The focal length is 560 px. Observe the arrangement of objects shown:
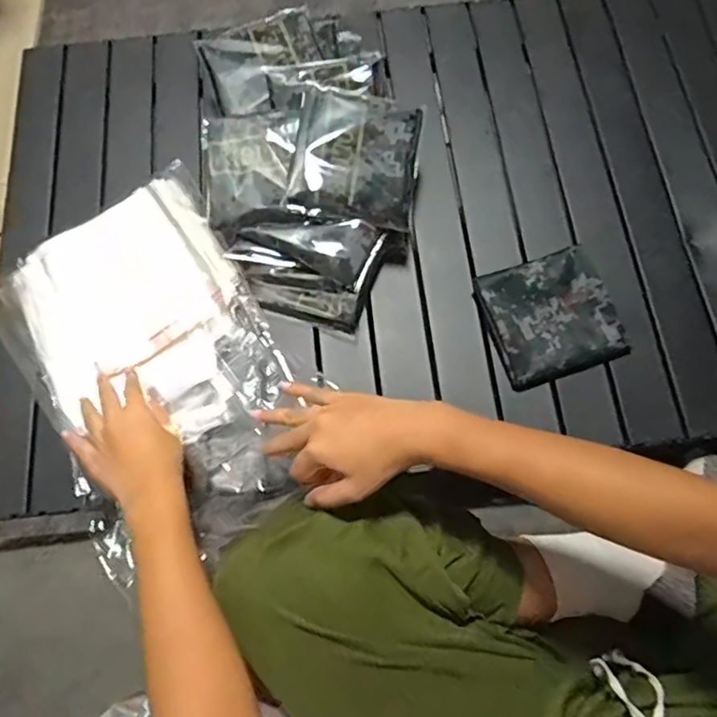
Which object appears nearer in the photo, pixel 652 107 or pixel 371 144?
pixel 371 144

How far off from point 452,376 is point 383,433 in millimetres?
169

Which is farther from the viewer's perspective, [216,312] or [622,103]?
[622,103]

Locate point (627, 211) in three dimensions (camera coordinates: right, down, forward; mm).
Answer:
(302, -165, 631)

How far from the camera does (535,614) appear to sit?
519mm

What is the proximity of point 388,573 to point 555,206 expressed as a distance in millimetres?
441

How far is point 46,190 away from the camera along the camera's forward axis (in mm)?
652

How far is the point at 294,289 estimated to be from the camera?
23.33 inches

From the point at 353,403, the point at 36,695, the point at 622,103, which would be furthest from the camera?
the point at 622,103

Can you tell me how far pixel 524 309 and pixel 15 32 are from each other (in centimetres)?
150.6

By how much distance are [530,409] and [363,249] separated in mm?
234

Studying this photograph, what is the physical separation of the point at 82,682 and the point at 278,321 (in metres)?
0.390

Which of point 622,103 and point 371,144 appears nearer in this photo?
point 371,144

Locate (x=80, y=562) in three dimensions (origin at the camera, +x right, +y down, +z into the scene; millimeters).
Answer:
(-278, 204, 563)

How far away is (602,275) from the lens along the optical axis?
58.6cm

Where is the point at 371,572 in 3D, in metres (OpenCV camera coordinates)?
(0.010, 0.167, 0.439)

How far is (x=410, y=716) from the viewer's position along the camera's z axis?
420mm

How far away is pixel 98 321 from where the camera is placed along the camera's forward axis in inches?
22.90

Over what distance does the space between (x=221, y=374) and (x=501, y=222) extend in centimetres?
35.3

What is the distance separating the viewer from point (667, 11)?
2.362ft

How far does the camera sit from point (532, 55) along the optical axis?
717mm

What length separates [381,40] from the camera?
71.1cm

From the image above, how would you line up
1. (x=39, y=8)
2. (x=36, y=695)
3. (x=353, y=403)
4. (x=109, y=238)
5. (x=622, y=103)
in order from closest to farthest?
(x=353, y=403), (x=36, y=695), (x=109, y=238), (x=622, y=103), (x=39, y=8)
